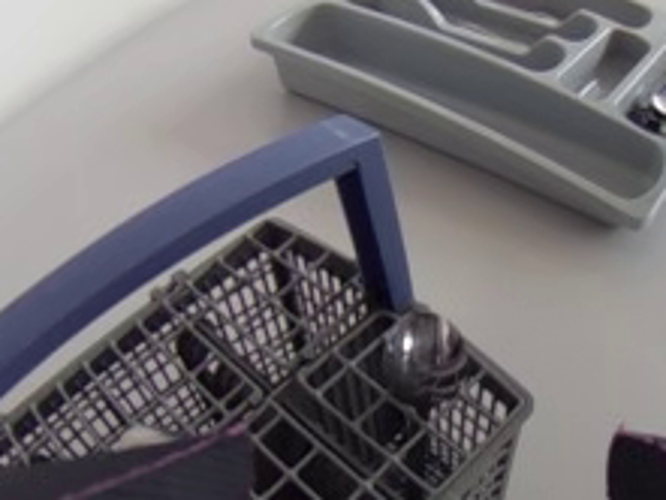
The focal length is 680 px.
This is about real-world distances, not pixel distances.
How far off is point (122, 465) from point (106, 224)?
0.460 metres

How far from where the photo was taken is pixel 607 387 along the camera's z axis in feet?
1.177

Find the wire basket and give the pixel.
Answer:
(191, 359)

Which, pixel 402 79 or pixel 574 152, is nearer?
pixel 574 152

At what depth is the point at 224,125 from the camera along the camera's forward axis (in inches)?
22.77

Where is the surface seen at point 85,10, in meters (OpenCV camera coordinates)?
(-0.278, -0.261, 0.688)

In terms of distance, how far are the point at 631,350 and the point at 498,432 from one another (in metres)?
0.193

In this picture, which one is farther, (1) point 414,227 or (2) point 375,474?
(1) point 414,227

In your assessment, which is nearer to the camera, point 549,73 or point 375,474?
point 375,474

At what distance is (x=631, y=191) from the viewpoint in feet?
1.516

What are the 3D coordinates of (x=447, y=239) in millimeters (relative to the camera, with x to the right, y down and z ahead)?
(76, -7, 454)

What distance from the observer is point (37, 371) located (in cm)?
41.8

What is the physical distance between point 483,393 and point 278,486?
0.083m

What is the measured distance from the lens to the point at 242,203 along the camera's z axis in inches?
6.95

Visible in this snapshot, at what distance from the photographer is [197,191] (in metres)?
0.177

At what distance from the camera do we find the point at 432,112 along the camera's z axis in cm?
47.3

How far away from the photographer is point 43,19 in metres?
0.651

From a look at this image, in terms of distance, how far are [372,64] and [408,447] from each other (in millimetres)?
439
